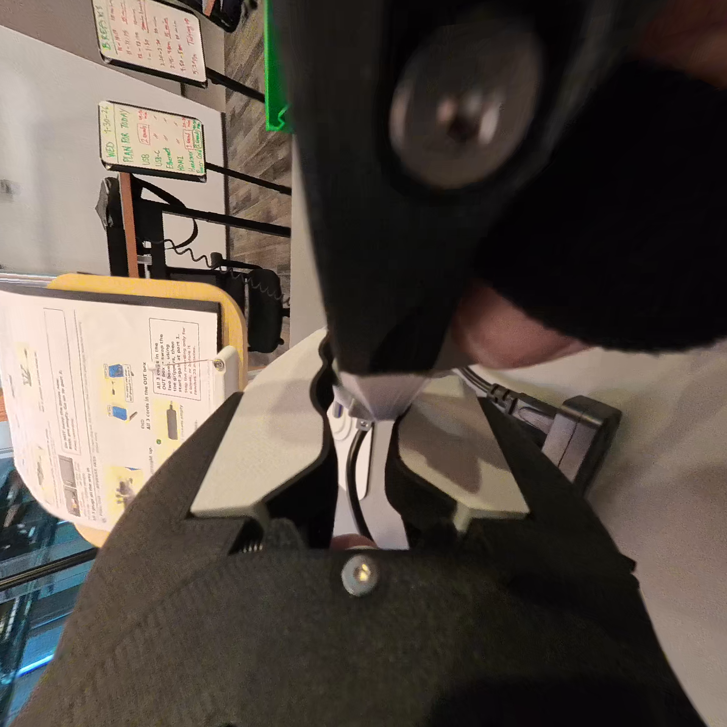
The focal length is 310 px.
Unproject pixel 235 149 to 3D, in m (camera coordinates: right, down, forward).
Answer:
(-1.560, -2.613, 3.723)

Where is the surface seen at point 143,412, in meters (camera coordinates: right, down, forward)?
(-0.246, 0.055, 0.341)

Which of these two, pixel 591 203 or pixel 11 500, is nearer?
pixel 591 203

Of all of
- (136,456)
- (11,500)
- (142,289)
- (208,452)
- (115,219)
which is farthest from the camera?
(11,500)

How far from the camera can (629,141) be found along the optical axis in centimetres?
3.0

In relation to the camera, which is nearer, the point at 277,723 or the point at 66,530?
the point at 277,723

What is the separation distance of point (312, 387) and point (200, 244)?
4.619 metres

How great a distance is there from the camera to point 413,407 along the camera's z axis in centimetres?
8.8

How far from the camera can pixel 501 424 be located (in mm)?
82

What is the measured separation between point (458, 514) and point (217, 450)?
0.057 metres

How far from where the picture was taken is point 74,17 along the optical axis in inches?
177.56

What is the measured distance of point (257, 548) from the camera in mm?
64

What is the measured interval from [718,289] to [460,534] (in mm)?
56

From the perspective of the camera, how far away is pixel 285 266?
284.6cm

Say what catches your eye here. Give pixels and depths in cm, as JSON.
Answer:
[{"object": "instruction sheet", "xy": [98, 393], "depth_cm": 34.2}]

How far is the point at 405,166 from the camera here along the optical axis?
31 mm

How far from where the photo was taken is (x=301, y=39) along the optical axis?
26mm

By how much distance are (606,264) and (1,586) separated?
6.757 feet
